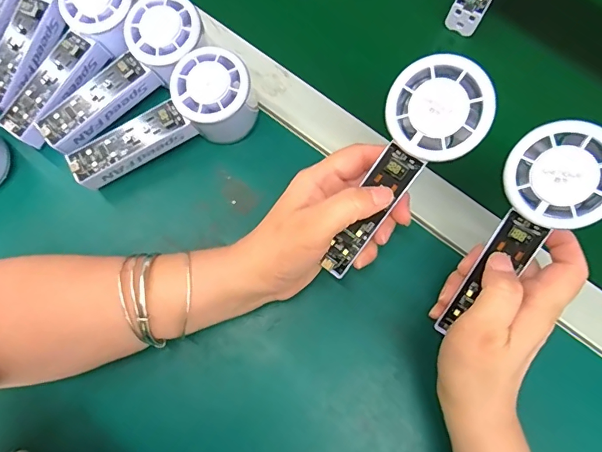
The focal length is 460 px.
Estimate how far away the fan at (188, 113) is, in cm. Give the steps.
Endpoints: (66, 157), (253, 92)
True size ≈ 15.4 cm
Size in pixels = √((253 − 66)² + (157 − 92)²) = 198 px
Distance from the camera = focal length × true size ÷ size in pixels = 460 × 15.4 ÷ 198 = 35.8 cm
